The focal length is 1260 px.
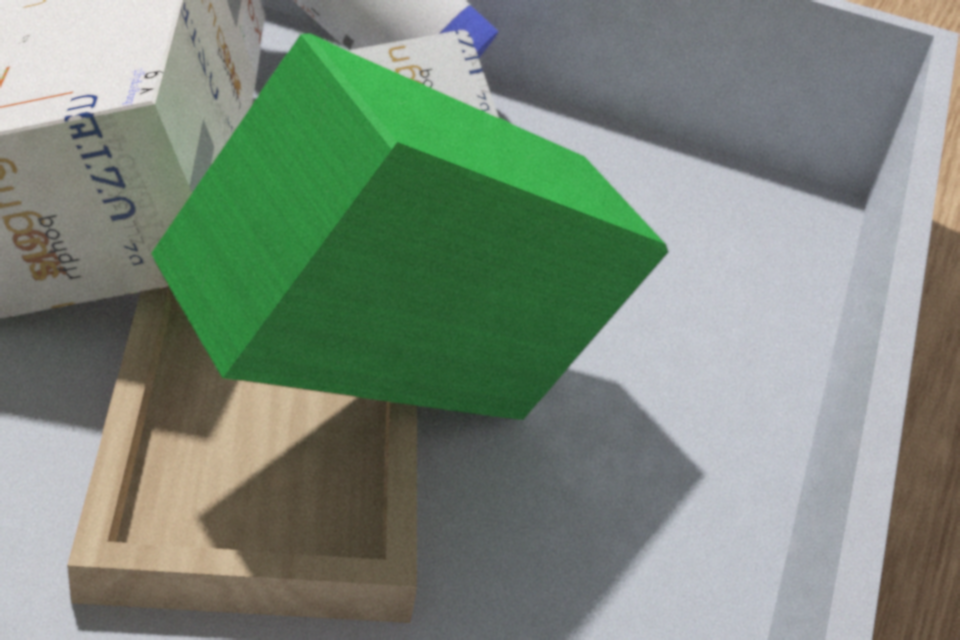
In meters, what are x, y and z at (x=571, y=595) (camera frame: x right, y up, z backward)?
(0.024, -0.072, -0.331)

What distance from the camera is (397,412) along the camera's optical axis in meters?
0.35

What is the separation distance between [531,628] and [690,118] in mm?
266

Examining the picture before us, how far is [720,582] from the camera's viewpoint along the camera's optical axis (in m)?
0.34

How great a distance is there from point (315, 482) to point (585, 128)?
232 mm

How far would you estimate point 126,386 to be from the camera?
34.5 centimetres

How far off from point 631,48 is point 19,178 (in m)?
0.26

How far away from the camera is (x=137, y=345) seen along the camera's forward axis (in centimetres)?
35.8

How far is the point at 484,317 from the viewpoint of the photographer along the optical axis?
1.078ft

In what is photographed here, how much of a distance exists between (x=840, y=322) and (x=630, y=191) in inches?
3.84

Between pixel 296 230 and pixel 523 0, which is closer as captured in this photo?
pixel 296 230

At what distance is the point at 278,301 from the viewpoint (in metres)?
0.28

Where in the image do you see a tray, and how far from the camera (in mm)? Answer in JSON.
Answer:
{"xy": [244, 491], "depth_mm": 337}

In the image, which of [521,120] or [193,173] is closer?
[193,173]

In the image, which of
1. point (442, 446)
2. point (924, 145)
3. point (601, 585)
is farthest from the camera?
point (924, 145)

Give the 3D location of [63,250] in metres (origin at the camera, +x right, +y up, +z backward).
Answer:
(-0.118, 0.020, -0.355)

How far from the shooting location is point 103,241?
1.162ft

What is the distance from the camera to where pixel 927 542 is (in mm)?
369
